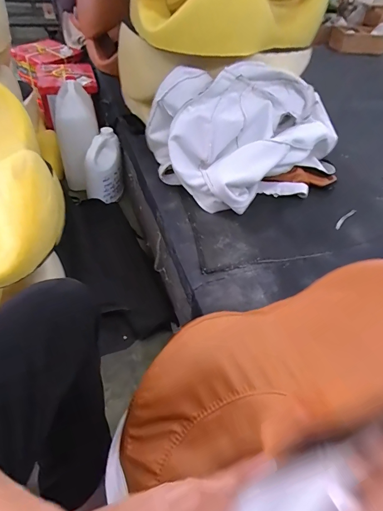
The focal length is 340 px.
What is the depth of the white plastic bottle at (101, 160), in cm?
129.8
